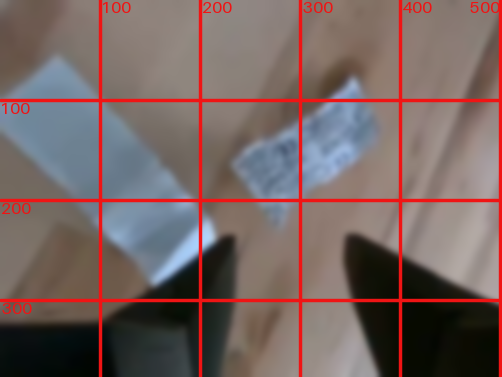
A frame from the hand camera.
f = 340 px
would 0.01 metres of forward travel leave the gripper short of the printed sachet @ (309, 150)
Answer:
Yes.
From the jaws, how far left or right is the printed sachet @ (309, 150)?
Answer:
Should be 0.007 metres right.
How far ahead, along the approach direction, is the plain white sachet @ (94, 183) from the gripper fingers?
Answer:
About 0.008 metres.
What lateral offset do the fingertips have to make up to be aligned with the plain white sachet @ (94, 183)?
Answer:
About 0.066 metres left, I think.
